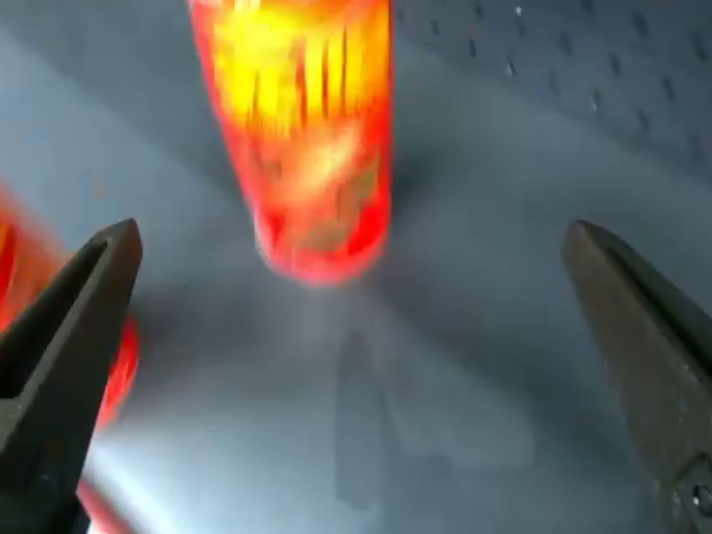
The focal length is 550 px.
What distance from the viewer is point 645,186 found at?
11.16 inches

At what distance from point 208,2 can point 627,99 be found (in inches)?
9.00

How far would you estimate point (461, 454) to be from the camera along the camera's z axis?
0.727ft

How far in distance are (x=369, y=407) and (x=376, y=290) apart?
54mm

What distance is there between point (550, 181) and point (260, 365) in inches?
6.66

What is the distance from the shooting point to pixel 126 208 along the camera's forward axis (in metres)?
0.282

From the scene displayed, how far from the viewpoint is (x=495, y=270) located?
0.261 m

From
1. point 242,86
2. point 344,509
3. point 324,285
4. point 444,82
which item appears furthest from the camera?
point 444,82

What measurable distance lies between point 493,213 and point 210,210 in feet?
0.466

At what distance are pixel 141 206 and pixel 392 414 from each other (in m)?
0.166

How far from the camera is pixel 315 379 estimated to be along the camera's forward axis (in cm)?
23.6

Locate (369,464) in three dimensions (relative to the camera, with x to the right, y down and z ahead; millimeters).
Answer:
(5, 78, 219)

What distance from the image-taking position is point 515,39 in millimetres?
299

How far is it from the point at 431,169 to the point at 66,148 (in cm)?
20.7

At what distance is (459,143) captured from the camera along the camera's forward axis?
0.976 feet

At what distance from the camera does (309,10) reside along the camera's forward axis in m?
0.134

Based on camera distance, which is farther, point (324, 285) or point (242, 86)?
point (324, 285)

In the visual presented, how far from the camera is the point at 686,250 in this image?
0.873ft

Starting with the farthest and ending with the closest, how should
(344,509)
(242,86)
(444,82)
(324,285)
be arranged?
(444,82) > (324,285) > (344,509) > (242,86)

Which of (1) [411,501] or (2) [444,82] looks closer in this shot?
(1) [411,501]

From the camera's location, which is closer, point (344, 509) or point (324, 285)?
point (344, 509)

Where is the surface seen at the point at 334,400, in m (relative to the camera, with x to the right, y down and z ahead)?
(-0.009, 0.056, 0.231)

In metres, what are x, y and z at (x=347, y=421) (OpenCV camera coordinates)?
(-0.004, 0.064, 0.227)
